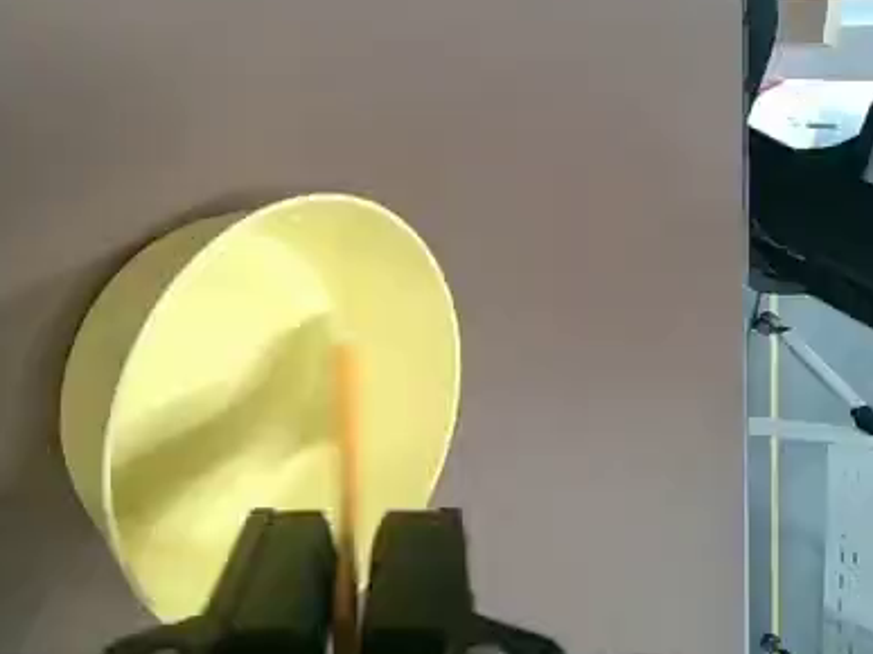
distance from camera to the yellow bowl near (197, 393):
0.252 metres
